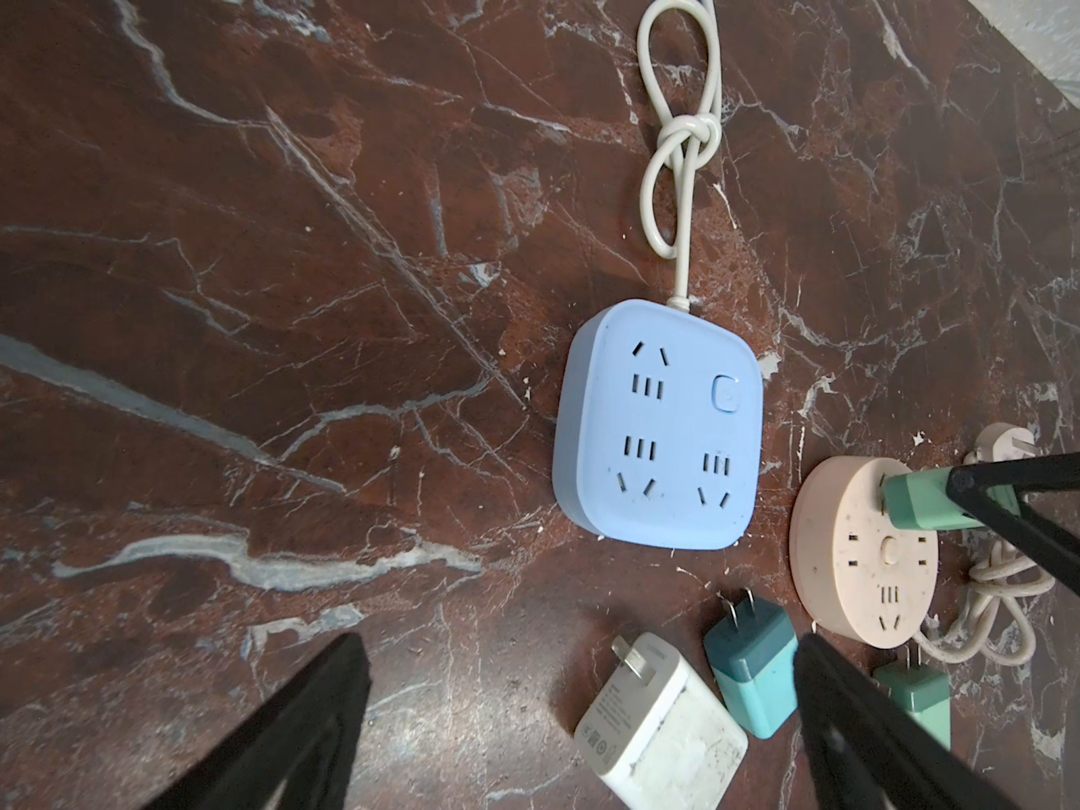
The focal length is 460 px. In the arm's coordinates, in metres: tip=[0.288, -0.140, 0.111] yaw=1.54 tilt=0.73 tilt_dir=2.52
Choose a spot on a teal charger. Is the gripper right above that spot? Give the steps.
Teal charger: at (751, 642)
Where the gripper would land: (465, 567)
Error right in the picture ≈ 0.131 m
Error up in the picture ≈ -0.040 m
Picture right, in the arm's axes = (cos(yaw), sin(yaw)) = (cos(1.54), sin(1.54)) = (0.031, 1.000)
Picture up, in the arm's axes = (-sin(yaw), cos(yaw)) = (-1.000, 0.031)
Move = error right * picture right + error up * picture up = 0.131 * (0.031, 1.000) + (-0.040) * (-1.000, 0.031) = (0.044, 0.130) m
New position = tip + move = (0.288, -0.140) + (0.044, 0.130) = (0.332, -0.010) m
Distance to move = sqrt(0.044^2 + 0.130^2) = 0.137 m
Lined up (within 0.02 m)? 0.137 >= 0.02, so no
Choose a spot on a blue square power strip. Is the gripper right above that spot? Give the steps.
Blue square power strip: at (661, 395)
Where the gripper would land: (465, 567)
Error right in the picture ≈ 0.075 m
Error up in the picture ≈ 0.067 m
Picture right, in the arm's axes = (cos(yaw), sin(yaw)) = (cos(1.54), sin(1.54)) = (0.031, 1.000)
Picture up, in the arm's axes = (-sin(yaw), cos(yaw)) = (-1.000, 0.031)
Move = error right * picture right + error up * picture up = 0.075 * (0.031, 1.000) + 0.067 * (-1.000, 0.031) = (-0.065, 0.077) m
New position = tip + move = (0.288, -0.140) + (-0.065, 0.077) = (0.223, -0.063) m
Distance to move = sqrt((-0.065)^2 + 0.077^2) = 0.101 m
Lined up (within 0.02 m)? 0.101 >= 0.02, so no
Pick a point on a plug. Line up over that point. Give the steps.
Plug: at (661, 740)
Where the gripper would land: (465, 567)
Error right in the picture ≈ 0.074 m
Error up in the picture ≈ -0.065 m
Picture right, in the arm's axes = (cos(yaw), sin(yaw)) = (cos(1.54), sin(1.54)) = (0.031, 1.000)
Picture up, in the arm's axes = (-sin(yaw), cos(yaw)) = (-1.000, 0.031)
Move = error right * picture right + error up * picture up = 0.074 * (0.031, 1.000) + (-0.065) * (-1.000, 0.031) = (0.067, 0.072) m
New position = tip + move = (0.288, -0.140) + (0.067, 0.072) = (0.355, -0.068) m
Distance to move = sqrt(0.067^2 + 0.072^2) = 0.098 m
Lined up before the move (within 0.02 m)? 0.098 >= 0.02, so no
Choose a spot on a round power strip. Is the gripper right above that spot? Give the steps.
Round power strip: at (864, 566)
Where the gripper would land: (465, 567)
Error right in the picture ≈ 0.212 m
Error up in the picture ≈ -0.013 m
Picture right, in the arm's axes = (cos(yaw), sin(yaw)) = (cos(1.54), sin(1.54)) = (0.031, 1.000)
Picture up, in the arm's axes = (-sin(yaw), cos(yaw)) = (-1.000, 0.031)
Move = error right * picture right + error up * picture up = 0.212 * (0.031, 1.000) + (-0.013) * (-1.000, 0.031) = (0.020, 0.212) m
New position = tip + move = (0.288, -0.140) + (0.020, 0.212) = (0.308, 0.072) m
Distance to move = sqrt(0.020^2 + 0.212^2) = 0.213 m
Lined up (within 0.02 m)? 0.213 >= 0.02, so no
